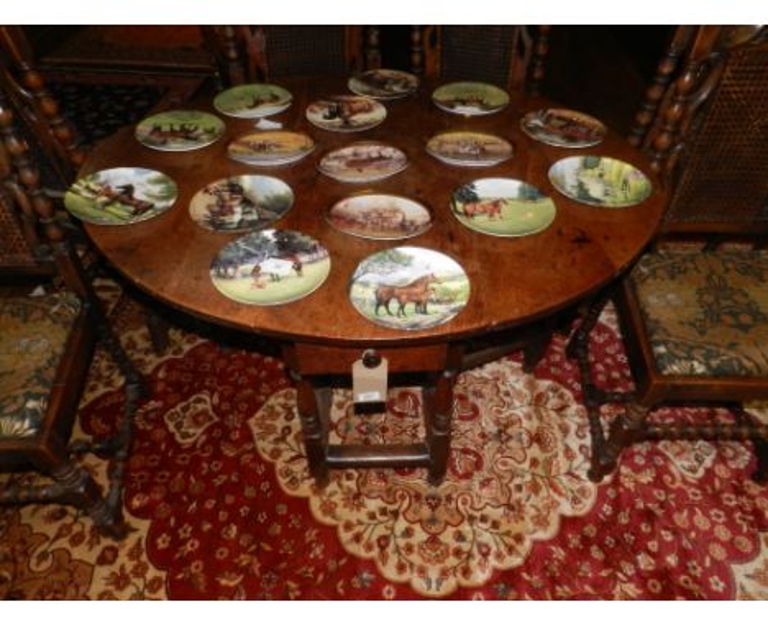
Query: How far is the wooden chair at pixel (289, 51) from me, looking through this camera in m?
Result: It's about 2.08 meters away.
